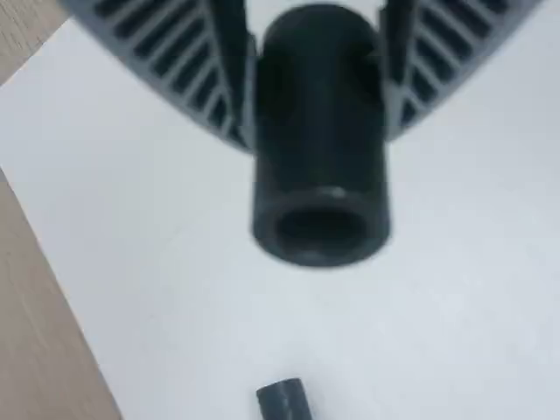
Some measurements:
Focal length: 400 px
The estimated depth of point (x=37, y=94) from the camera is 26.7 cm.
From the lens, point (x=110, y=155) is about 28.1 cm away.
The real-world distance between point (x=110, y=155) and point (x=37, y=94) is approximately 6.0 cm.
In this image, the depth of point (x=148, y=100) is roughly 28.7 cm.
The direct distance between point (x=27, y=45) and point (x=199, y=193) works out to 15.0 cm.
